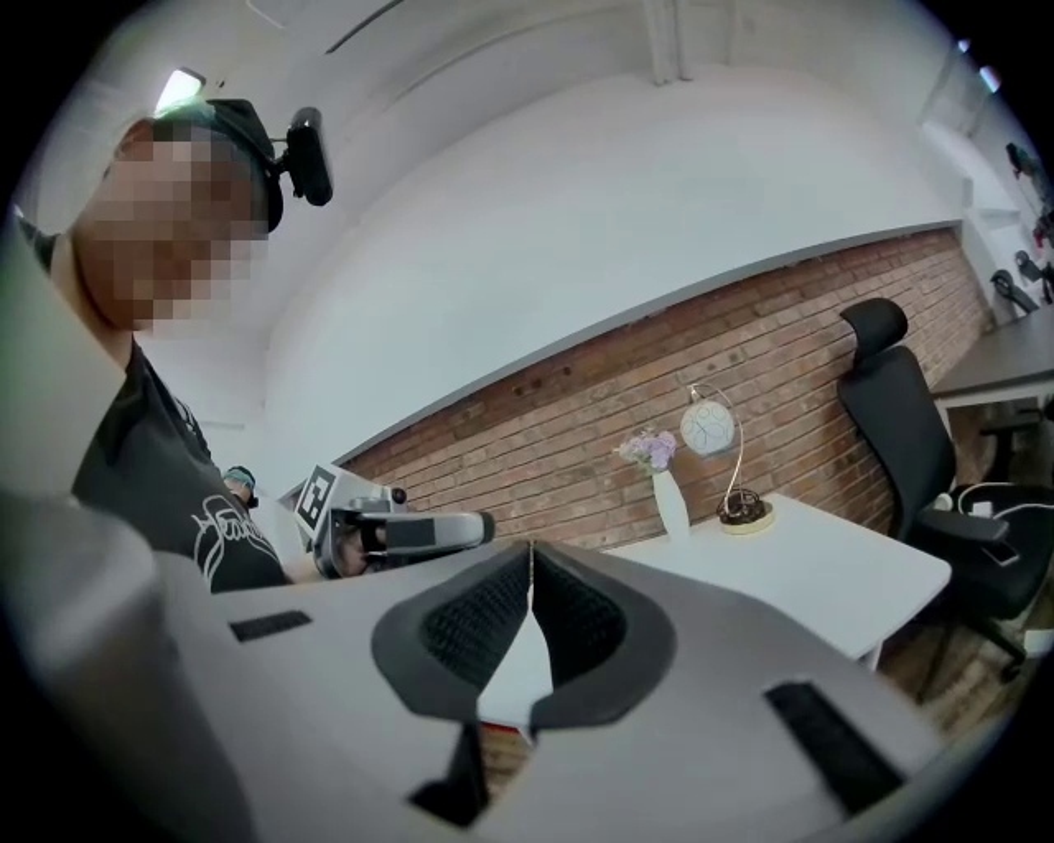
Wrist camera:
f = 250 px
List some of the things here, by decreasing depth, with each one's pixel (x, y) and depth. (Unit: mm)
white vase: [671, 503]; 618 mm
purple flower: [652, 451]; 611 mm

